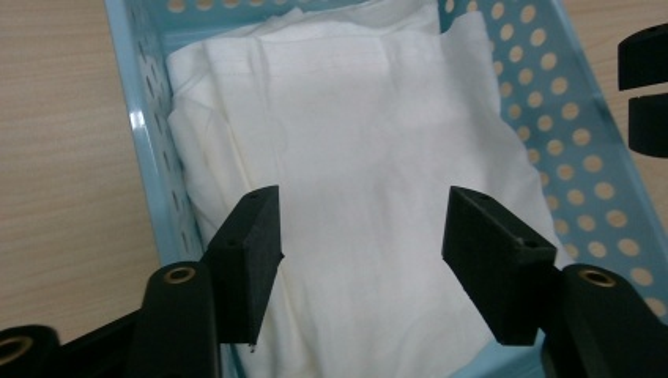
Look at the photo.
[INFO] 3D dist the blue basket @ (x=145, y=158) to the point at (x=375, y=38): 16.4 cm.
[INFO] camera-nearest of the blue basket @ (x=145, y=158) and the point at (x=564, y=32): The blue basket @ (x=145, y=158).
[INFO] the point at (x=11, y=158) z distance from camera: 17.5 cm.
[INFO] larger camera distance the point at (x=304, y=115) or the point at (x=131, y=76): The point at (x=304, y=115).
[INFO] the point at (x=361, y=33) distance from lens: 21.8 cm.
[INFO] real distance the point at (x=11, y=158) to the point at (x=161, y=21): 10.7 cm.
